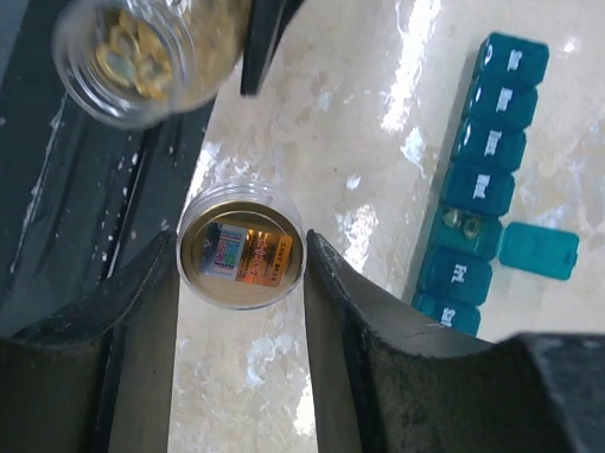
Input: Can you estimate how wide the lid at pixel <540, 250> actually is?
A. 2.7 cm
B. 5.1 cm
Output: A.
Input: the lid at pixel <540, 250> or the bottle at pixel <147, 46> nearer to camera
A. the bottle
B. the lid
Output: A.
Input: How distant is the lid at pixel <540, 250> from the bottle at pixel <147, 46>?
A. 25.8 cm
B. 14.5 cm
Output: A.
